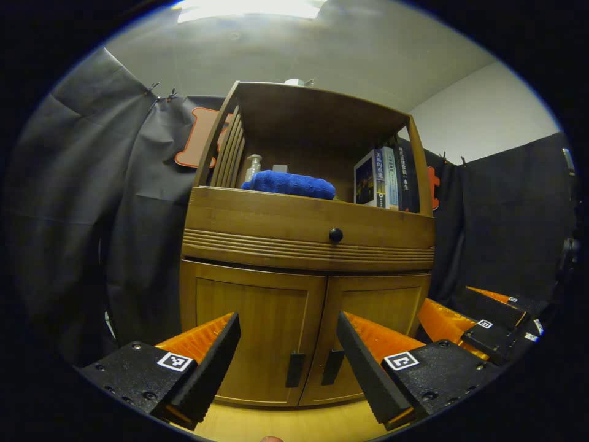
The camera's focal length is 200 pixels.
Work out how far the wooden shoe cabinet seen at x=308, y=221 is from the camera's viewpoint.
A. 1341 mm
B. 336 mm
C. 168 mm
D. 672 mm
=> B. 336 mm
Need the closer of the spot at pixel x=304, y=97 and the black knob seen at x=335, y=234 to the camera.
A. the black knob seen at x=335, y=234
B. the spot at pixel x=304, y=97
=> A. the black knob seen at x=335, y=234
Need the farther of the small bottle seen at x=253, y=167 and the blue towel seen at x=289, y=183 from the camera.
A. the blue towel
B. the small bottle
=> B. the small bottle
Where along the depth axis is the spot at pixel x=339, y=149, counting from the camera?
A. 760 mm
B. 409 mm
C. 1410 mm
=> A. 760 mm
